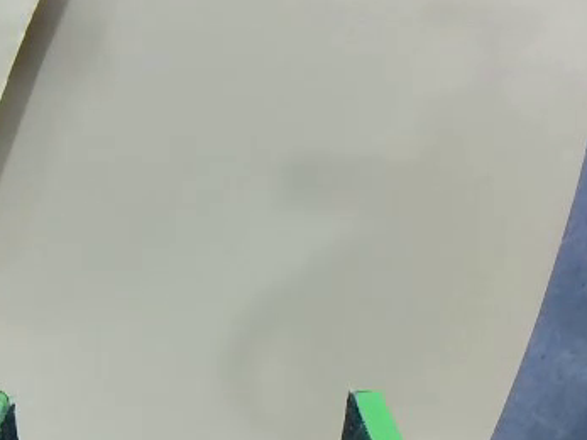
Query: If I'm looking through this camera, how far away is the bare table at column 325, row 176?
Result: About 385 millimeters.
Query: what depth is the point at column 383, row 253 at
Result: The depth is 391 millimeters.
Query: Tell me the distance from the camera to the point at column 498, row 396.
Result: I'd say 404 millimeters.
Query: How far are the bare table at column 325, row 176 and the point at column 498, row 396 from each other?
Result: Around 196 millimeters.
Query: Is the point at column 383, row 124 less than 200 millimeters away from where the picture was taken? Write 1 for yes and 0 for no.
Result: 0
Query: Order the point at column 547, row 357 and the point at column 367, row 219 by distance to the camera: which is closest?
Result: The nearer one is the point at column 367, row 219.
Query: Please report the distance between the lens and the point at column 542, row 290.
Result: That's 408 millimeters.
Query: Depth reading at the point at column 261, row 132?
Result: 379 millimeters.
